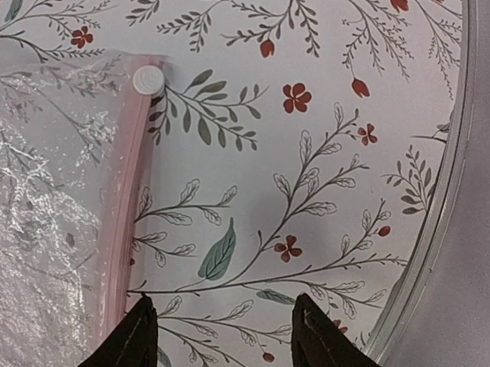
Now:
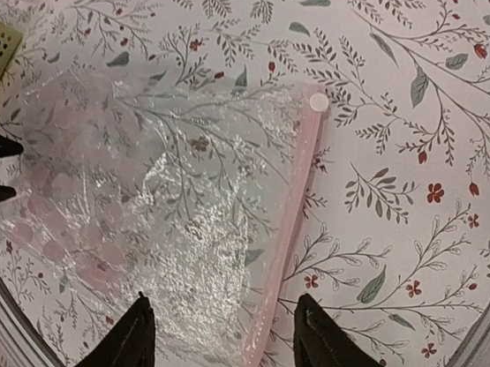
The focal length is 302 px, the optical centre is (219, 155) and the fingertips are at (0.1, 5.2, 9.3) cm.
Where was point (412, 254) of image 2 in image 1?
[274, 196]
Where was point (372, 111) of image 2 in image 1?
out of view
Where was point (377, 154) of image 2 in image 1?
[192, 52]
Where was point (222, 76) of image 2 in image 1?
out of view
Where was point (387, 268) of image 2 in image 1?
[235, 223]
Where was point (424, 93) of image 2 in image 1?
out of view
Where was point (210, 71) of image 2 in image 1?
out of view
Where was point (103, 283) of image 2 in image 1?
out of view
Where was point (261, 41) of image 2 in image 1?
out of view
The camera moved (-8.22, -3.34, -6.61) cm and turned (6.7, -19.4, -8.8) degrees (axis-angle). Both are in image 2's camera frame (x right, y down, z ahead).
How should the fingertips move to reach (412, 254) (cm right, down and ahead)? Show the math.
Match in image 1: (274, 196)
Lens distortion: too large to triangulate
Depth: about 19.6 cm
Right of the camera: about 15.3 cm
Down from the camera: about 7.9 cm
From the fingertips = (right, down, depth) - fingertips = (15.3, 7.9, 19.6) - (0.1, 5.2, 9.3) = (15.2, 2.7, 10.3) cm
Between the fingers? no
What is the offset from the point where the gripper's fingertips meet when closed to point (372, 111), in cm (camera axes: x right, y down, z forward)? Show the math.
Match in image 1: out of view, so can't triangulate
Depth: about 22.8 cm
Right of the camera: about 12.8 cm
Down from the camera: about -3.7 cm
From the fingertips = (right, down, depth) - fingertips = (12.8, -3.7, 22.8) - (0.1, 5.2, 9.3) = (12.7, -8.9, 13.5) cm
Between the fingers? no
